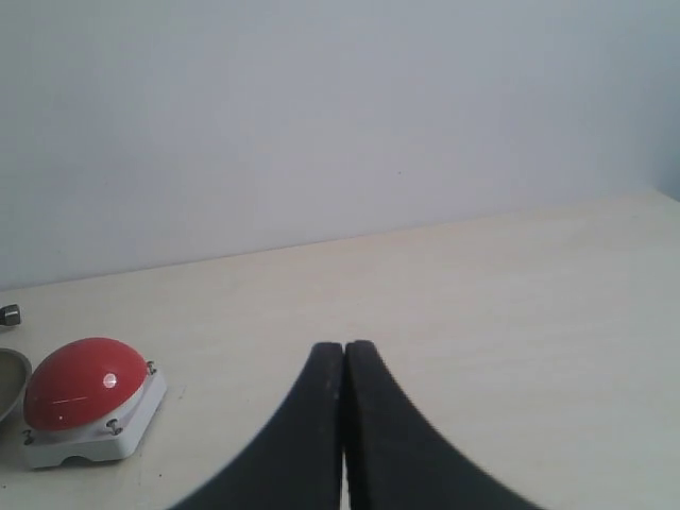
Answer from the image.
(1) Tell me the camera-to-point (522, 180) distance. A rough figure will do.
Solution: ~68 cm
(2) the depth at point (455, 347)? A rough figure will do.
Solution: ~46 cm
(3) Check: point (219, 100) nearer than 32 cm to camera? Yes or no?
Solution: no
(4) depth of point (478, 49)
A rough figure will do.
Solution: ~61 cm
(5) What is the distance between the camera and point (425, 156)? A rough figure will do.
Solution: ~66 cm
